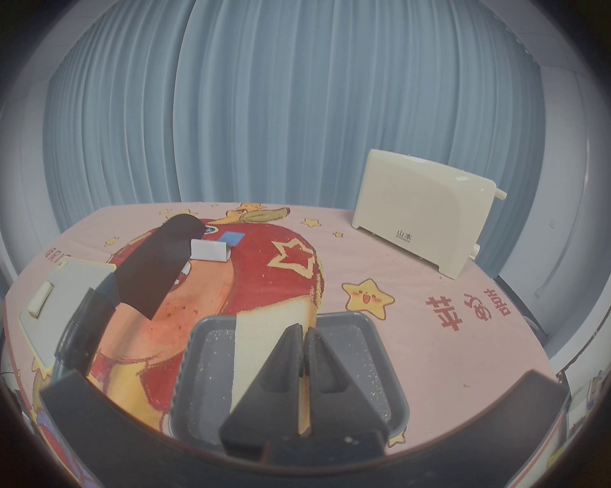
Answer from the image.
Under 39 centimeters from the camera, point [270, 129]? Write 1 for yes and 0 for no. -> 0
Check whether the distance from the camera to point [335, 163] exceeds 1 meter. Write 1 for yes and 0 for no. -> 0
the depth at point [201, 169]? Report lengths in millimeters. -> It's 799 millimeters away.
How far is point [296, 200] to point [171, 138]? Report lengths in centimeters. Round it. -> Approximately 82 centimeters.
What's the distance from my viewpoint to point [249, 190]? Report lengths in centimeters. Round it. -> Maybe 87 centimeters.
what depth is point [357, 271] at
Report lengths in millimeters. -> I'd estimate 216 millimeters.
